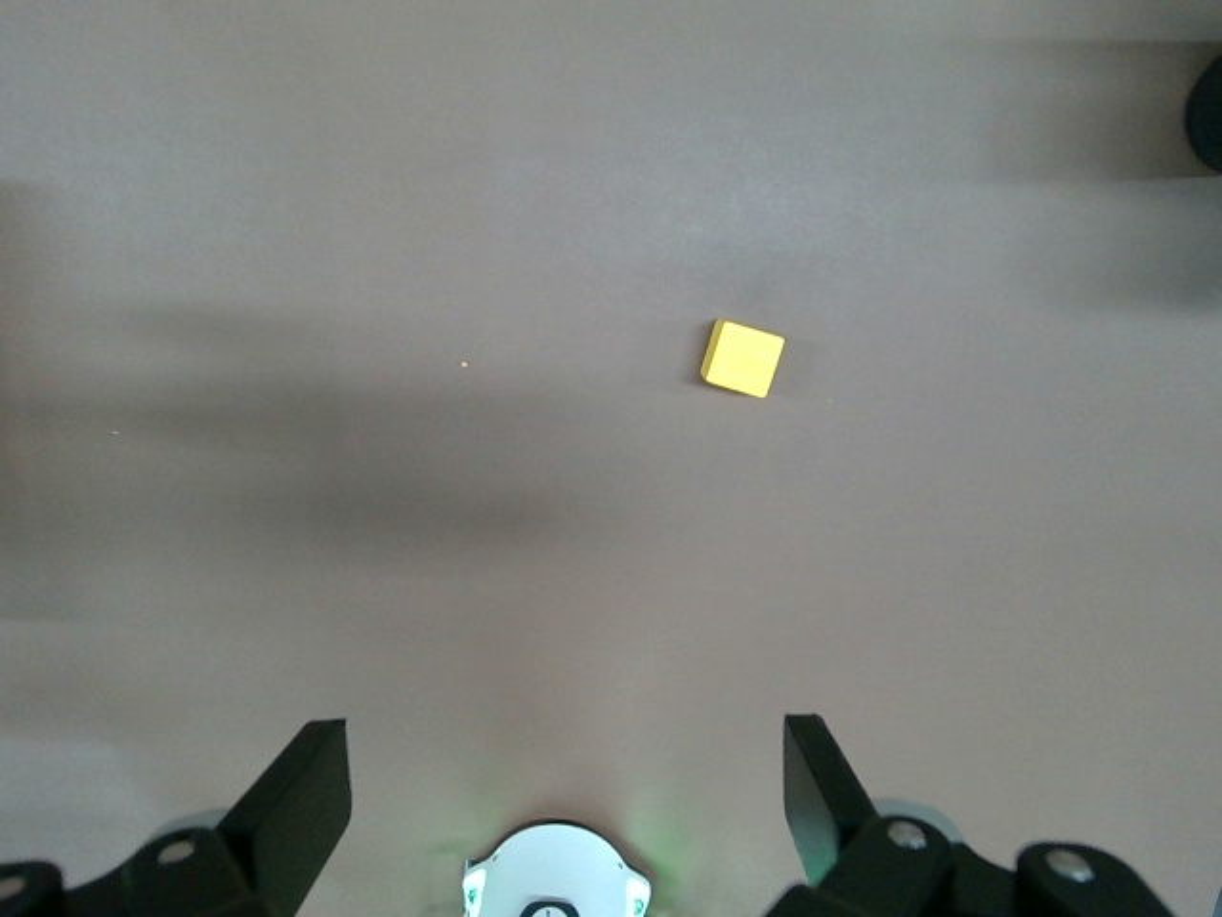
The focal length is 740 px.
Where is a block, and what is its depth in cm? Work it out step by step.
Location: (745, 356)
Edge pixels: (704, 348), (776, 369)
Size in the image = √((776 − 704)² + (369 − 348)²) = 75 px
Physical size ≈ 5.8 cm
Distance from the camera = focal length × physical size / size in the image = 740 × 5.8 / 75 = 57.2 cm
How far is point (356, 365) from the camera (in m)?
0.630
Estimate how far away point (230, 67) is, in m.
0.576
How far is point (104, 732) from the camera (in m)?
0.718
